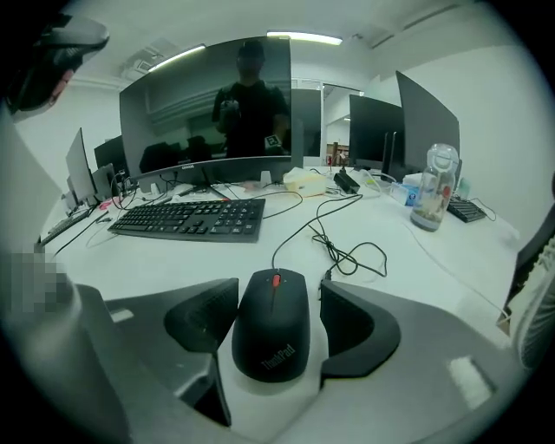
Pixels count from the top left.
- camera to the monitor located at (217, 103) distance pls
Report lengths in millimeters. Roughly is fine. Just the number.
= 257
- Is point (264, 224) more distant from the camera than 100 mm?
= yes
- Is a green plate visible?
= no
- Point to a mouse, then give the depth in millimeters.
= (271, 338), 58 mm
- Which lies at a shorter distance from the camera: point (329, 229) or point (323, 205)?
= point (329, 229)
